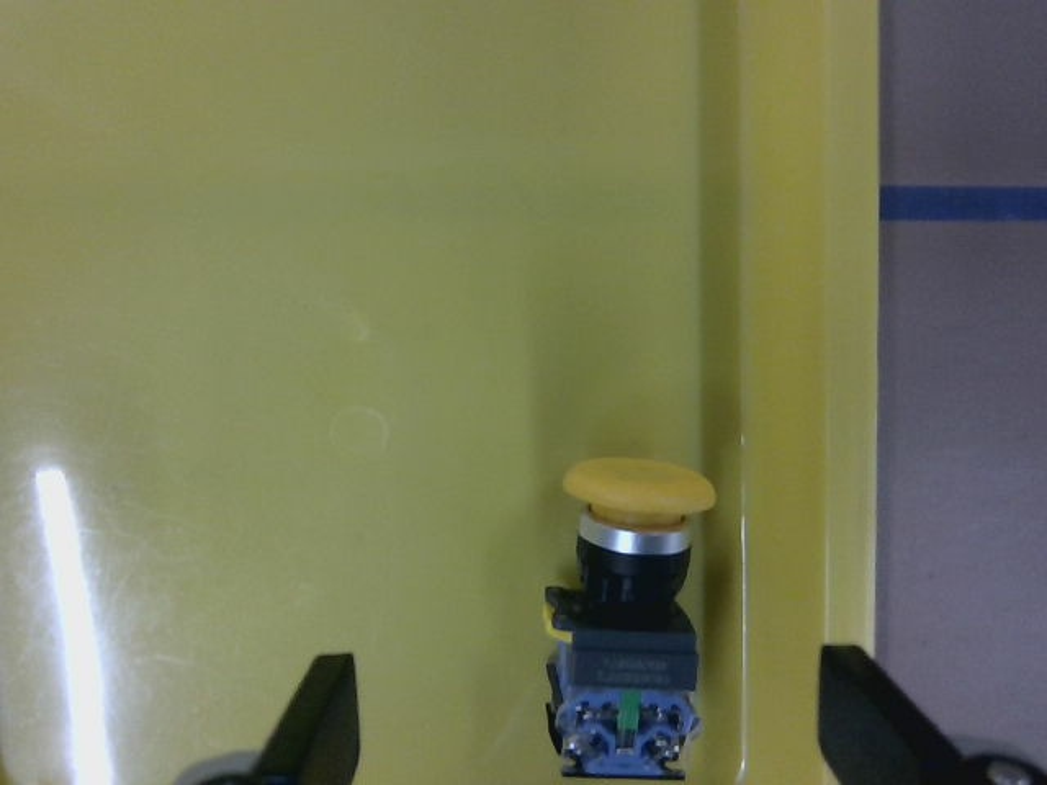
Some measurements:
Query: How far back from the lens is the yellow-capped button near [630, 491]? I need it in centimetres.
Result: 19 cm
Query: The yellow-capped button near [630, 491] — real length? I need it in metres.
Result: 0.04 m
